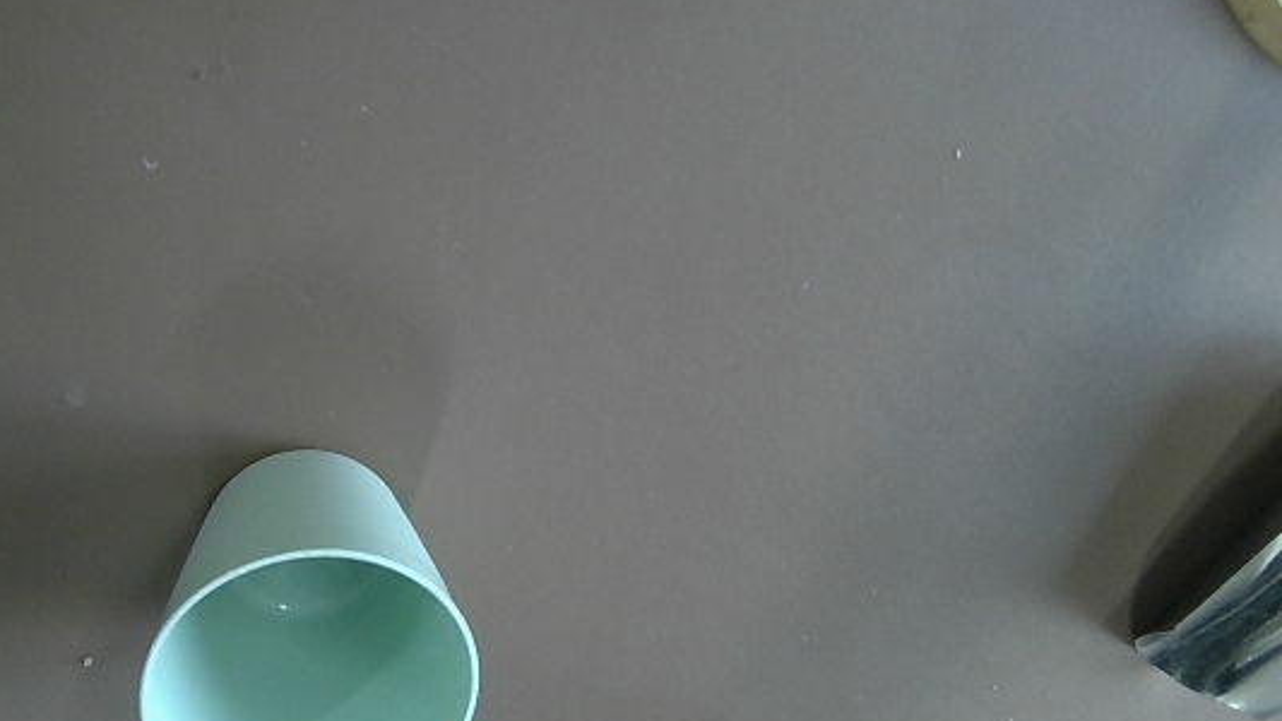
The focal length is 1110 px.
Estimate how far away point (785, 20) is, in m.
0.30
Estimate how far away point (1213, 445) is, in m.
0.38
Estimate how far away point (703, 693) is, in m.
0.38
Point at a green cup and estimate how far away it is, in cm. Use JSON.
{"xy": [311, 671], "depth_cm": 31.6}
